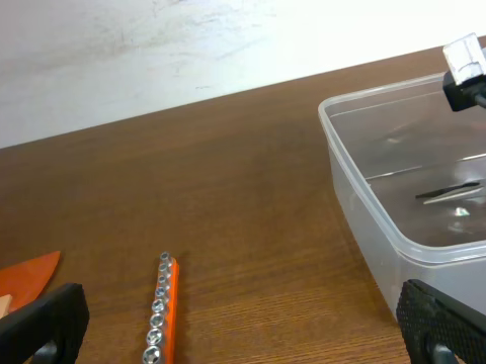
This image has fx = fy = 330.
Does a forward move of 36 millimetres take the gripper's fingertips past the container at (481, 246)? Write 1 for yes and 0 for no.
=> 0
Determine whether the gripper lies to the right or left of the container at (481, 246) in image coordinates.
=> left
